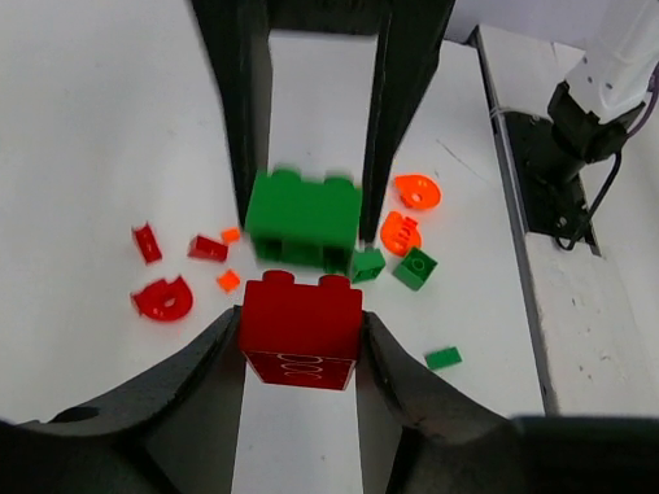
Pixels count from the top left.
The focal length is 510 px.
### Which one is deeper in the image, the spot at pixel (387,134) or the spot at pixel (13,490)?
spot at pixel (387,134)

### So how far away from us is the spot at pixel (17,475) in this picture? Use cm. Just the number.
4.2

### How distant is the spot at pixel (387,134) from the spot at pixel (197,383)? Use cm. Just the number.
8.5

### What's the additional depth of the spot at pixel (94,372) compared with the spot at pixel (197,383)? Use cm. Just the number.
30.5

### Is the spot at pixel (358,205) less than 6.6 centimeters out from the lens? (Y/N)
N

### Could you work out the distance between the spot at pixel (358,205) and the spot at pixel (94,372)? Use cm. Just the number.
33.7

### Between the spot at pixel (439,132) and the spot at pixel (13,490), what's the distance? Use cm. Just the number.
65.8

